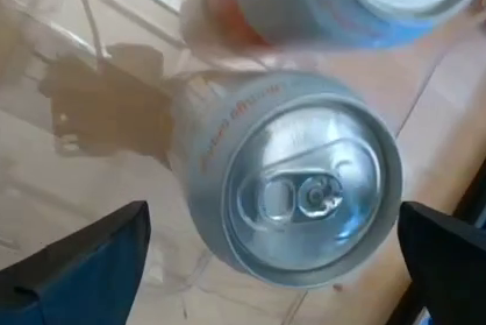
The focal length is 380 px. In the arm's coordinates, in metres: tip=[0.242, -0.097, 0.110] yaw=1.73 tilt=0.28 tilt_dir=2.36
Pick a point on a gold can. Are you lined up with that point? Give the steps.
Gold can: at (283, 183)
Spot straight below the gripper: (281, 217)
Error right in the image ≈ 0.000 m
Error up in the image ≈ 0.011 m
Image right, in the arm's axes = (cos(yaw), sin(yaw)) = (cos(1.73), sin(1.73)) = (-0.159, 0.987)
Image up, in the arm's axes = (-sin(yaw), cos(yaw)) = (-0.987, -0.159)
Move = error right * image right + error up * image up = 0.000 * (-0.159, 0.987) + 0.011 * (-0.987, -0.159) = (-0.011, -0.002) m
Target = tip + move = (0.242, -0.097) + (-0.011, -0.002) = (0.231, -0.099) m
Length of the move = sqrt((-0.011)^2 + (-0.002)^2) = 0.011 m
Lined up (within 0.02 m)? 0.011 < 0.02, so yes
